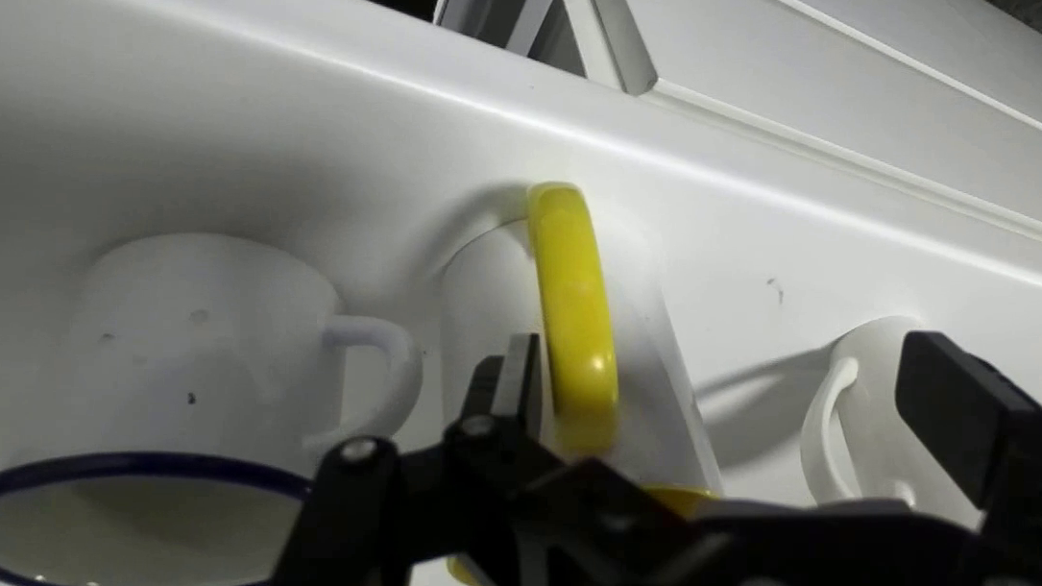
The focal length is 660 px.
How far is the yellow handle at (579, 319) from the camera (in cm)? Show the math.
Actual span ≈ 1.5 cm
Edge pixels: (543, 324), (609, 315)
Span in the image = sqrt((609 - 543)^2 + (324 - 315)^2) = 67 px
Depth = focal length * actual span / span in the image = 660 * 1.5 / 67 = 14.8 cm
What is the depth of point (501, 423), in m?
0.117
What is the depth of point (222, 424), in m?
0.160
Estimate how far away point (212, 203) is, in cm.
19.1
